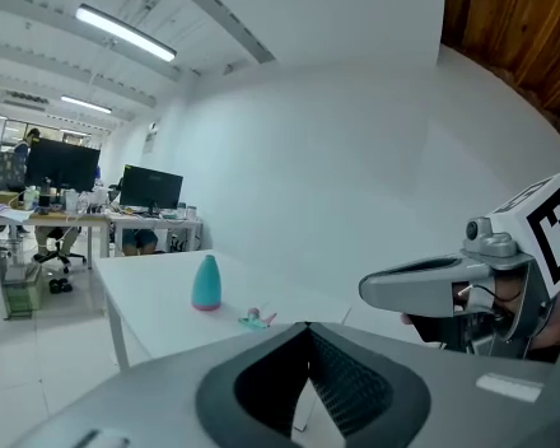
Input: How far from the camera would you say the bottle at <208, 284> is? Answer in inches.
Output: The depth is 18.4 in.
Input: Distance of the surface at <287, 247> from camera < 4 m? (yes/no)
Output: Yes
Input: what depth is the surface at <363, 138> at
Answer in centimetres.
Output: Approximately 128.4 cm.
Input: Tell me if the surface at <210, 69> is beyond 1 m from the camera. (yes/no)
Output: Yes
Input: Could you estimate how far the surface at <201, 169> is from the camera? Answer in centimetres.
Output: The depth is 219.0 cm.
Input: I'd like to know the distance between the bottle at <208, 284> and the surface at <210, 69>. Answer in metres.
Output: 3.138 m
